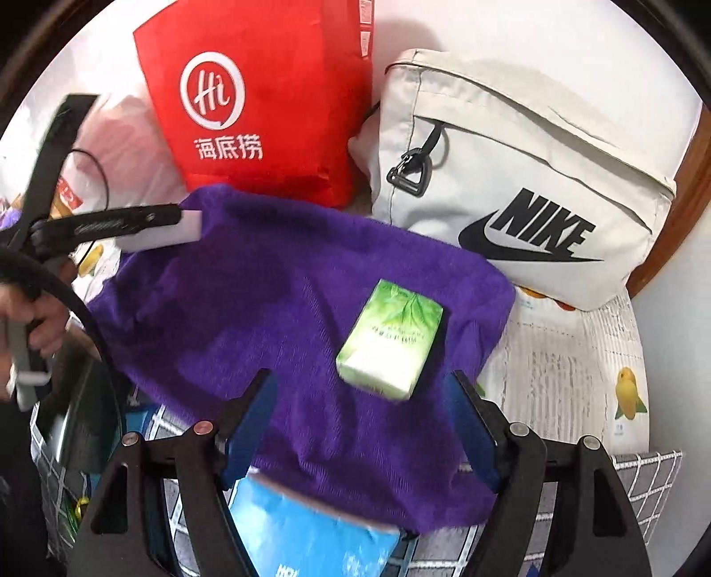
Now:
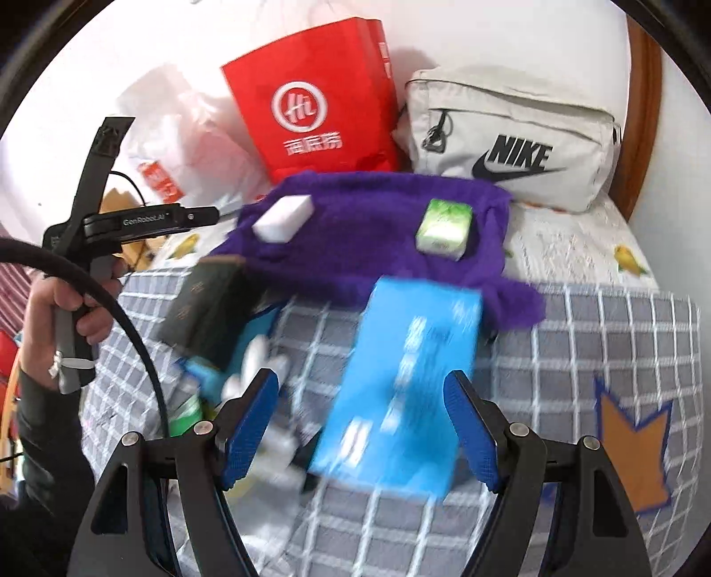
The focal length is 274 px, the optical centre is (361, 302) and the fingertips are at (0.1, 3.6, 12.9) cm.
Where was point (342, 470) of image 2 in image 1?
out of view
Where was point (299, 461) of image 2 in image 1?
out of view
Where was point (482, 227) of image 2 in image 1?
[451, 350]
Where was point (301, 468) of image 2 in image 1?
out of view
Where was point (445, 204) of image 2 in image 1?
[401, 298]
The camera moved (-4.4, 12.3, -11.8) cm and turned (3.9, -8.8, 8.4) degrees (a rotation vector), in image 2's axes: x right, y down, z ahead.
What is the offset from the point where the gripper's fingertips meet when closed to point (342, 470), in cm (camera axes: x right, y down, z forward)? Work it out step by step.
Match in image 1: out of view, so can't triangulate
Depth ≈ 14.6 cm
Right of the camera ≈ -1.2 cm
Down from the camera ≈ 10.4 cm
From the fingertips = (right, down, depth) - fingertips = (-1.2, 10.4, 14.6) - (0.1, 3.6, 12.9) = (-1.3, 6.8, 1.7) cm
Would closing now pinch that exact spot? no
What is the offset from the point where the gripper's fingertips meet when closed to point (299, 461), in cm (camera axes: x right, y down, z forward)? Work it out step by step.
Match in image 1: out of view, so can't triangulate
Depth ≈ 19.4 cm
Right of the camera ≈ -5.1 cm
Down from the camera ≈ 13.2 cm
From the fingertips = (right, down, depth) - fingertips = (-5.1, 13.2, 19.4) - (0.1, 3.6, 12.9) = (-5.2, 9.6, 6.5) cm
Would closing now pinch that exact spot? no
